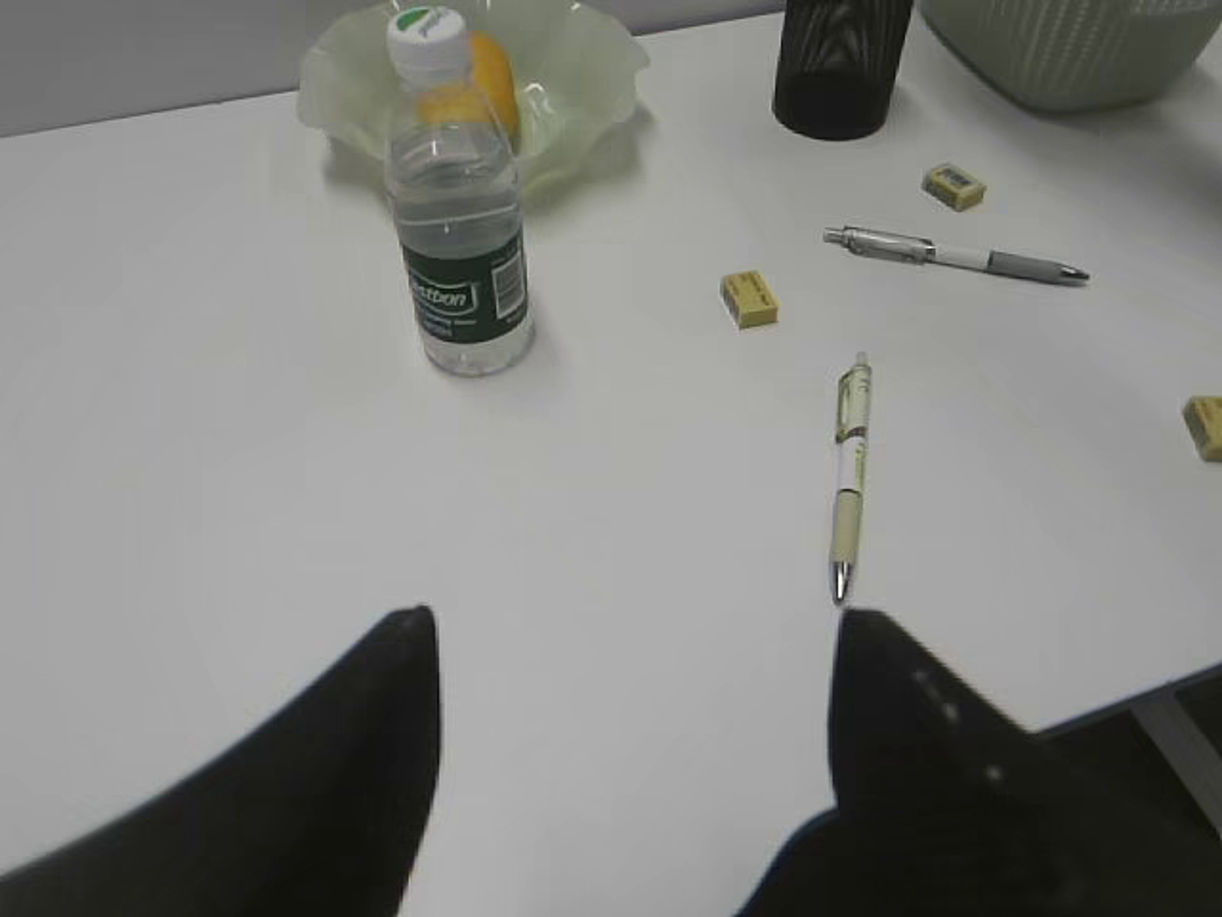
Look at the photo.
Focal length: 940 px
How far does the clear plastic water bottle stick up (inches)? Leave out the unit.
7

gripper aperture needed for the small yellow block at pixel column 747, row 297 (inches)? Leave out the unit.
1

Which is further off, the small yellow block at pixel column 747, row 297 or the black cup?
black cup

